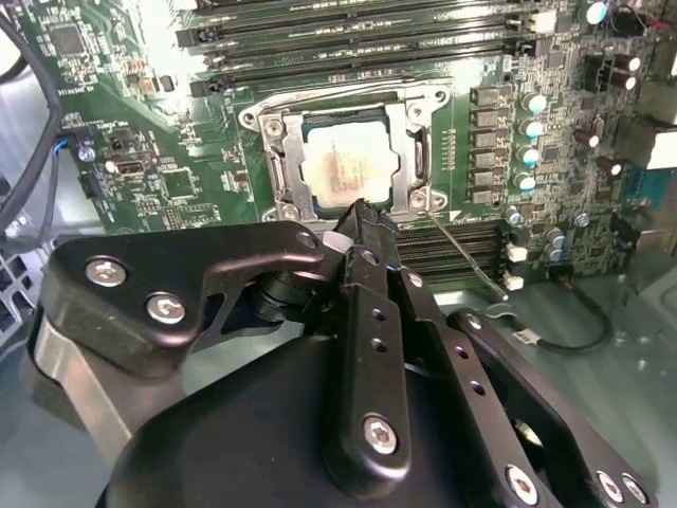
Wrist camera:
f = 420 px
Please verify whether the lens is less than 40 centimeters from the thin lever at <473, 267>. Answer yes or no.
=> yes
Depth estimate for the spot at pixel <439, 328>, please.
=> 9.8 centimeters
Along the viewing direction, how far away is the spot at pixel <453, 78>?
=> 19.7 centimeters
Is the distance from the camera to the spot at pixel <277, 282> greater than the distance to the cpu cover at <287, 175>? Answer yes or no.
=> no
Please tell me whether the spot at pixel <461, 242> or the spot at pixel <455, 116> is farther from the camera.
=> the spot at pixel <461, 242>
